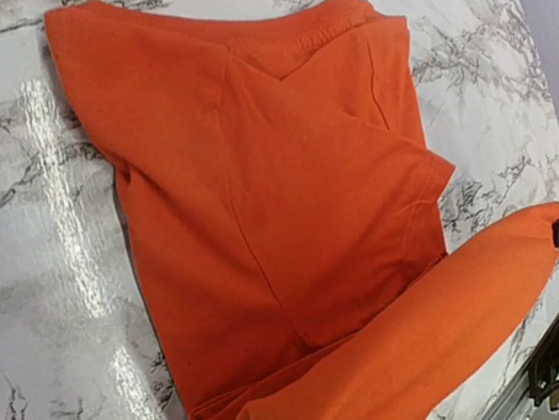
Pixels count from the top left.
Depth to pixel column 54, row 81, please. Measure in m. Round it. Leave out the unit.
0.17
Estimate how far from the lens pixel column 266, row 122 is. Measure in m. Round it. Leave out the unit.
0.22
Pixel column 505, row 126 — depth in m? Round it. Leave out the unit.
0.40
